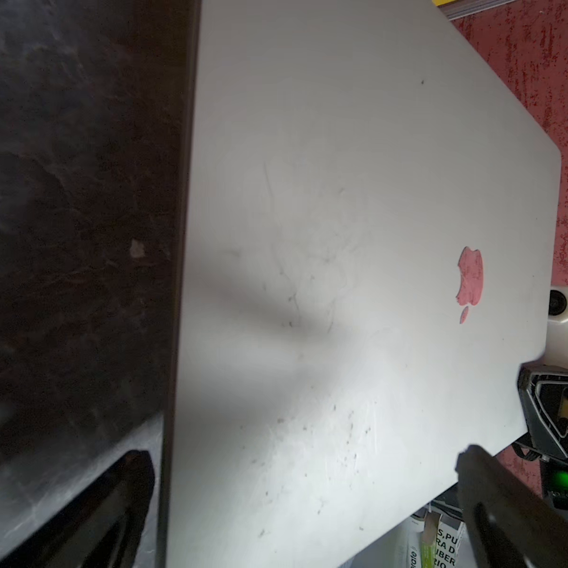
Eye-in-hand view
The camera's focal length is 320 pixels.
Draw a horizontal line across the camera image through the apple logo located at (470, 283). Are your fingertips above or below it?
below

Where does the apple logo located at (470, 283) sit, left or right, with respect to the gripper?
right

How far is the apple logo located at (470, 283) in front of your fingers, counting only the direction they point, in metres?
0.111

